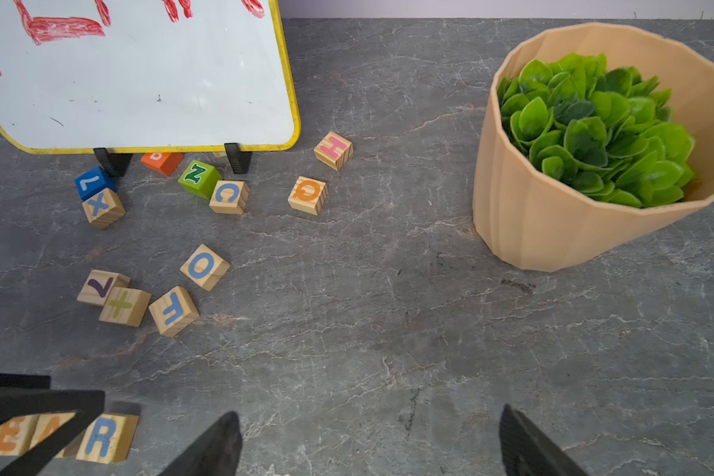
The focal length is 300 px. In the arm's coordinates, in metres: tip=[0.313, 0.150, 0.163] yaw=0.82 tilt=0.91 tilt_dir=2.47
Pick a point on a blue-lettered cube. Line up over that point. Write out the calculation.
Blue-lettered cube: pixel (94, 180)
Spot straight below the gripper: (387, 421)
Gap right in the picture: about -0.317 m
Gap up in the picture: about 0.215 m
Picture right, in the arm's axes = (cos(yaw), sin(yaw)) = (cos(0.82), sin(0.82)) = (0.682, 0.731)
Picture up, in the arm's axes = (-sin(yaw), cos(yaw)) = (-0.731, 0.682)
Move = gap right * picture right + gap up * picture up = -0.317 * (0.682, 0.731) + 0.215 * (-0.731, 0.682) = (-0.373, -0.085) m
Goal = tip + move = (0.313, 0.150) + (-0.373, -0.085) = (-0.060, 0.065) m
Length of the move = sqrt((-0.373)^2 + (-0.085)^2) = 0.383 m
Lined up before moving (within 0.02 m)? 0.383 >= 0.02, so no
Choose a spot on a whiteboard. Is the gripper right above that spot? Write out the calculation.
Whiteboard: pixel (118, 74)
Spot straight below the gripper: (387, 421)
Gap right in the picture: about -0.245 m
Gap up in the picture: about 0.269 m
Picture right, in the arm's axes = (cos(yaw), sin(yaw)) = (cos(0.82), sin(0.82)) = (0.682, 0.731)
Picture up, in the arm's axes = (-sin(yaw), cos(yaw)) = (-0.731, 0.682)
Move = gap right * picture right + gap up * picture up = -0.245 * (0.682, 0.731) + 0.269 * (-0.731, 0.682) = (-0.364, 0.004) m
Goal = tip + move = (0.313, 0.150) + (-0.364, 0.004) = (-0.051, 0.154) m
Length of the move = sqrt((-0.364)^2 + 0.004^2) = 0.364 m
Lined up (within 0.02 m)? 0.364 >= 0.02, so no
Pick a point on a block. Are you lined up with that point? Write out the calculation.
Block: pixel (204, 267)
Spot straight below the gripper: (387, 421)
Gap right in the picture: about -0.167 m
Gap up in the picture: about 0.116 m
Picture right, in the arm's axes = (cos(yaw), sin(yaw)) = (cos(0.82), sin(0.82)) = (0.682, 0.731)
Picture up, in the arm's axes = (-sin(yaw), cos(yaw)) = (-0.731, 0.682)
Move = gap right * picture right + gap up * picture up = -0.167 * (0.682, 0.731) + 0.116 * (-0.731, 0.682) = (-0.199, -0.043) m
Goal = tip + move = (0.313, 0.150) + (-0.199, -0.043) = (0.114, 0.107) m
Length of the move = sqrt((-0.199)^2 + (-0.043)^2) = 0.204 m
Lined up (within 0.02 m)? 0.204 >= 0.02, so no
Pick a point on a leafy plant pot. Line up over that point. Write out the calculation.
Leafy plant pot: pixel (541, 225)
Spot straight below the gripper: (387, 421)
Gap right in the picture: about 0.100 m
Gap up in the picture: about 0.106 m
Picture right, in the arm's axes = (cos(yaw), sin(yaw)) = (cos(0.82), sin(0.82)) = (0.682, 0.731)
Picture up, in the arm's axes = (-sin(yaw), cos(yaw)) = (-0.731, 0.682)
Move = gap right * picture right + gap up * picture up = 0.100 * (0.682, 0.731) + 0.106 * (-0.731, 0.682) = (-0.009, 0.145) m
Goal = tip + move = (0.313, 0.150) + (-0.009, 0.145) = (0.304, 0.295) m
Length of the move = sqrt((-0.009)^2 + 0.145^2) = 0.145 m
Lined up before moving (within 0.02 m)? 0.145 >= 0.02, so no
